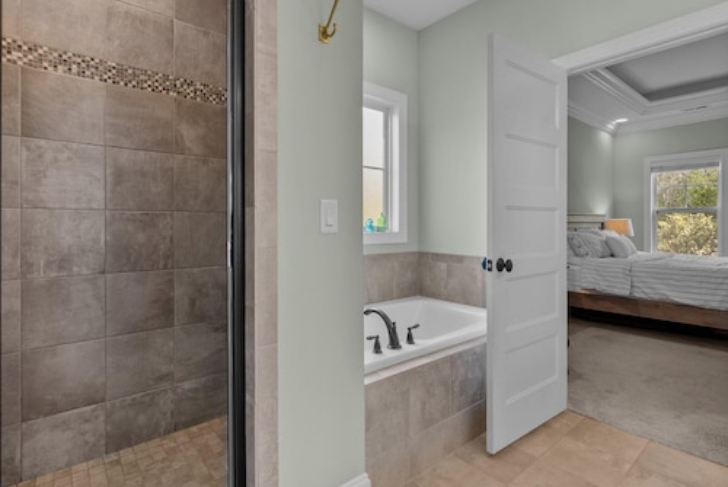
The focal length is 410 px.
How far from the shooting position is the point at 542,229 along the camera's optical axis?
234 cm

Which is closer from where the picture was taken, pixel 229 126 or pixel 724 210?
pixel 229 126

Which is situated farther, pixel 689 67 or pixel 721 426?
pixel 689 67

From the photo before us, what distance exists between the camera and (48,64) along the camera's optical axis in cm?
168

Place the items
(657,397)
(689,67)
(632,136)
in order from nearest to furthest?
(657,397) < (689,67) < (632,136)

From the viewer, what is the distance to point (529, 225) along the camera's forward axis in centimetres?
224

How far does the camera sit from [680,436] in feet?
7.53

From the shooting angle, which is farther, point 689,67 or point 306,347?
point 689,67

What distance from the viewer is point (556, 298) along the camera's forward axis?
2.50m

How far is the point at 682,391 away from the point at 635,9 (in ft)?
8.10

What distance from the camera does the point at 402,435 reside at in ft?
5.96

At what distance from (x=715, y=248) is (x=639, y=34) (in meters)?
5.68

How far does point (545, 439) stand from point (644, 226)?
5.97 m

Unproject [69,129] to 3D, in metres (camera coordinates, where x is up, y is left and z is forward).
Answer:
(0.51, 1.32, 1.74)

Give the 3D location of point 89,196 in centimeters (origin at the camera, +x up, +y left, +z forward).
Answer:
(22, 127, 180)

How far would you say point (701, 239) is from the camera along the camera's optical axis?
6.46 meters

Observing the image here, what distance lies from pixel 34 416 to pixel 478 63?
131 inches

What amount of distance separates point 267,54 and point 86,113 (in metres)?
1.10

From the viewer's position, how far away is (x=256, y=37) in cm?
123

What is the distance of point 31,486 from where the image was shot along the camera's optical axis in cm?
167

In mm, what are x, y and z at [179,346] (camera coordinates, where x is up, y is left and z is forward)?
(-547, 990, 2138)

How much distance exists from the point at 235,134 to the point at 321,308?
2.15ft

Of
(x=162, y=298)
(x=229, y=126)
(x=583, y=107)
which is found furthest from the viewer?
(x=583, y=107)
